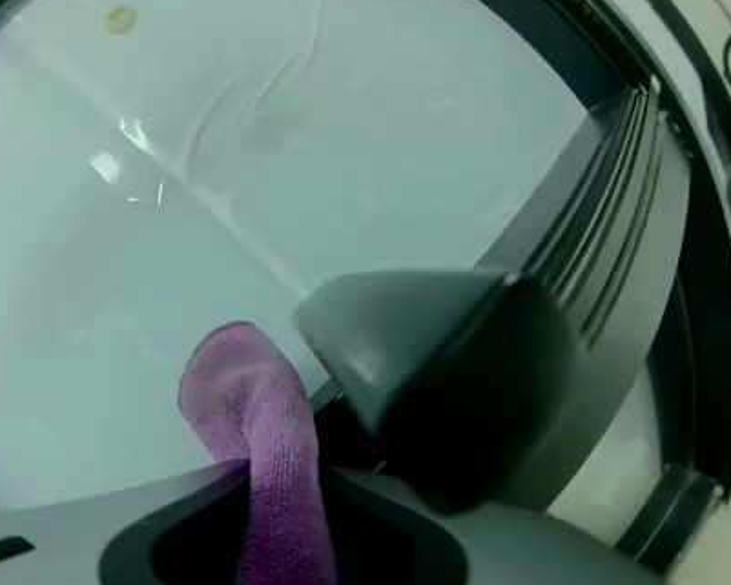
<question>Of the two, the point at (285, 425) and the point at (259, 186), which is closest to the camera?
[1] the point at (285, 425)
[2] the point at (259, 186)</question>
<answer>[1]</answer>
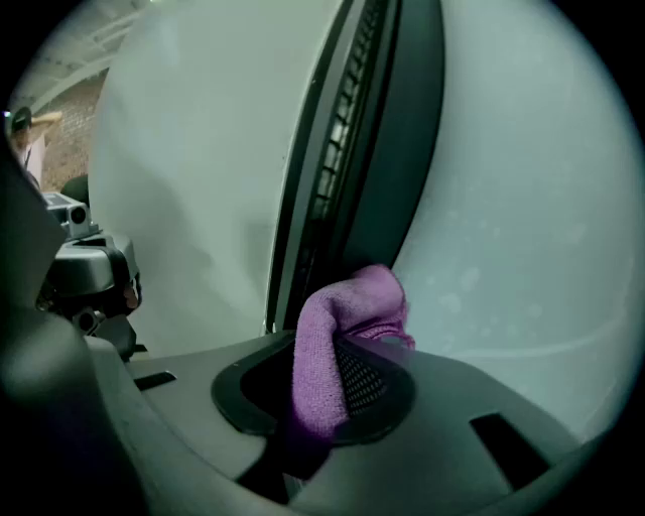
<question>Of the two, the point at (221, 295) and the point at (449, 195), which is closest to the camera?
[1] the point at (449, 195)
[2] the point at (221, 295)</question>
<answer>[1]</answer>
